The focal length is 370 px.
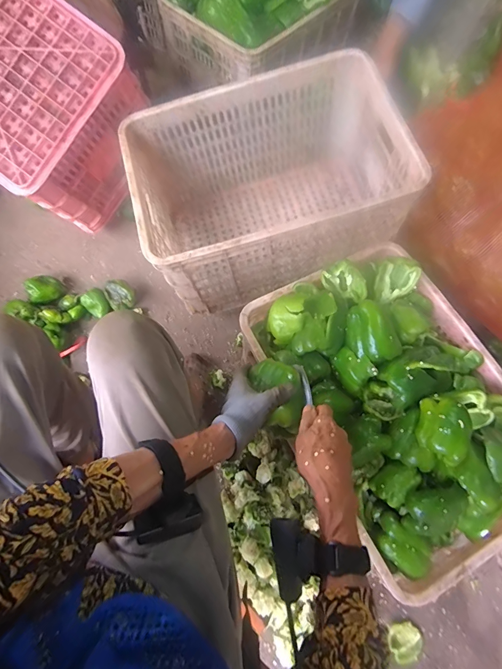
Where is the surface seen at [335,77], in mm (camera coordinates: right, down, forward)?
(186, -567, 805)

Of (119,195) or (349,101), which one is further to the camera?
(119,195)

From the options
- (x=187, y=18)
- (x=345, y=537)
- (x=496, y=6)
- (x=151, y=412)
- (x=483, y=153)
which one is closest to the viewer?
(x=345, y=537)

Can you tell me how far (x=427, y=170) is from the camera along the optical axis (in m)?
0.650

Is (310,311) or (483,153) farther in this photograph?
(483,153)

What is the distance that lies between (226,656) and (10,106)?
3.188 ft

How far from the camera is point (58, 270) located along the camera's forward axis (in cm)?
103.5

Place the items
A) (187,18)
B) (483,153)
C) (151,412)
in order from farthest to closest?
1. (187,18)
2. (483,153)
3. (151,412)

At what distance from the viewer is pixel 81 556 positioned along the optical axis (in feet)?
0.995

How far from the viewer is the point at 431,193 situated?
869mm

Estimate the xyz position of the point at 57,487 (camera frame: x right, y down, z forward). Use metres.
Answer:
(-0.158, 0.125, 0.299)

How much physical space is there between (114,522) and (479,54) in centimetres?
185.6

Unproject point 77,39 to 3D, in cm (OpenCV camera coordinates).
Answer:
(-34.0, -57.9, 71.5)

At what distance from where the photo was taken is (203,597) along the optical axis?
38.1 cm

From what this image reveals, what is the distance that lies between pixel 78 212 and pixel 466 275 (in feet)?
3.126

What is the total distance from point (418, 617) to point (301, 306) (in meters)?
0.733

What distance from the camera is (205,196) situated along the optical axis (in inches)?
39.51

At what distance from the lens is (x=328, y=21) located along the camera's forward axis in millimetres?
1125

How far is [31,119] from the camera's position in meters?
0.726

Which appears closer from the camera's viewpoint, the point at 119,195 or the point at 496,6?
the point at 119,195

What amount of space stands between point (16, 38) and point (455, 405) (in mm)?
1052

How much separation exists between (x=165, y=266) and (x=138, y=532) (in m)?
0.432

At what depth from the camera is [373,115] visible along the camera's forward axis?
741mm
